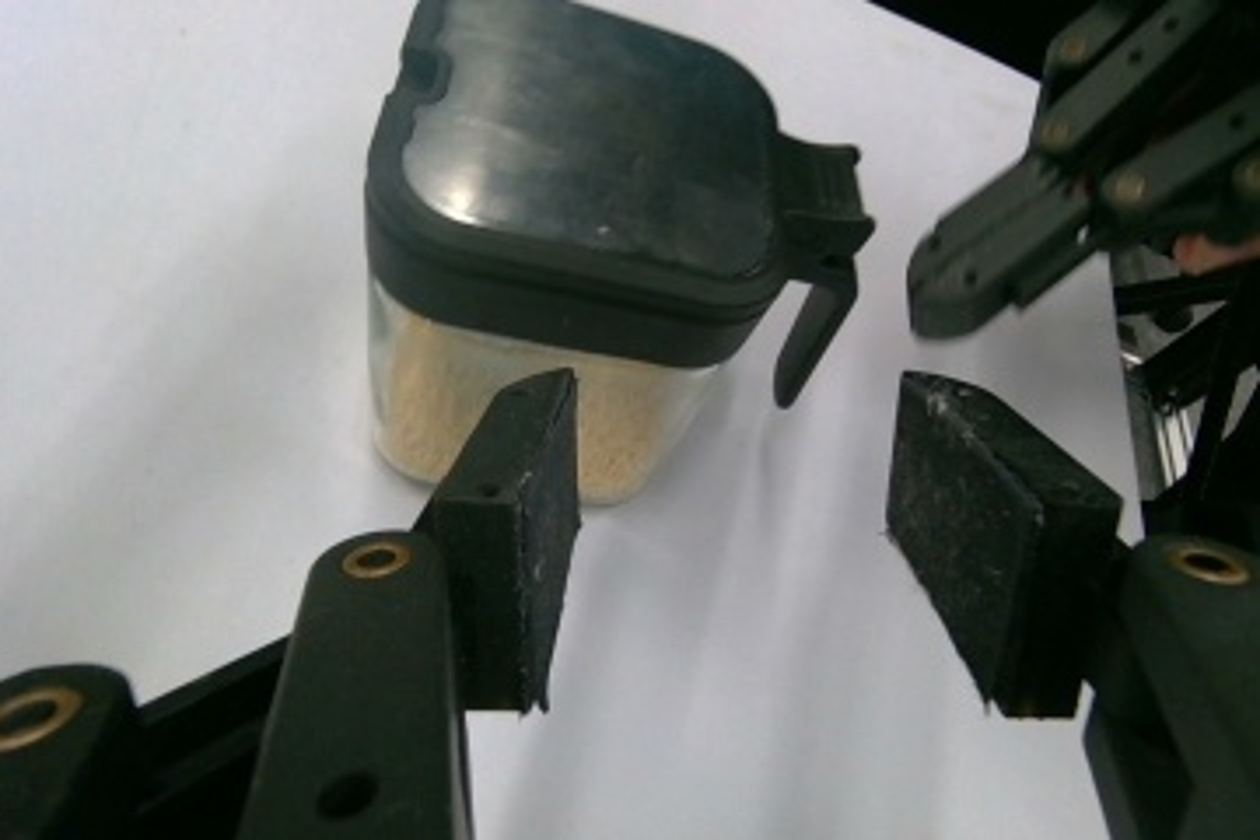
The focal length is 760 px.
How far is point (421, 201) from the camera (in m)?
0.121
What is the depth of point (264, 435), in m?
0.181
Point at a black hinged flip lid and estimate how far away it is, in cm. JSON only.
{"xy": [603, 208], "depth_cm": 13.2}
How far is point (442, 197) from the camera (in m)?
0.122
